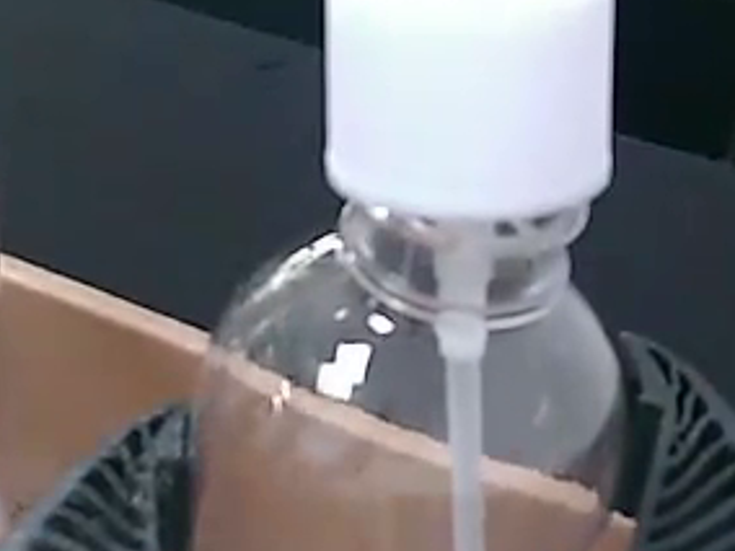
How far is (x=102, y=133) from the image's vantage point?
0.298m

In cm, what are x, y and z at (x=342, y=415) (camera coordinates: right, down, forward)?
(-0.2, 1.3, 10.9)

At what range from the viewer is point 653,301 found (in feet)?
0.893

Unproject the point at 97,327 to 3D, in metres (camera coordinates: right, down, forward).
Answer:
(-0.038, 0.007, 0.169)

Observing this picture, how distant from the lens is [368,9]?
9.3 cm

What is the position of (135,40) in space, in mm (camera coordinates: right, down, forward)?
(-65, -66, 333)

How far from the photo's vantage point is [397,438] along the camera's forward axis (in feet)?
0.355

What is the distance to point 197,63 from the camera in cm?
32.7

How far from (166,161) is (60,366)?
4.88 inches

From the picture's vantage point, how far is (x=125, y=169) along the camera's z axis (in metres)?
0.288

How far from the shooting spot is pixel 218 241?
27.3cm

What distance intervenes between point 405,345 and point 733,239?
20.8 centimetres

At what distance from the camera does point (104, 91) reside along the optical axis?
1.023ft

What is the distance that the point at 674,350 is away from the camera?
0.259 metres
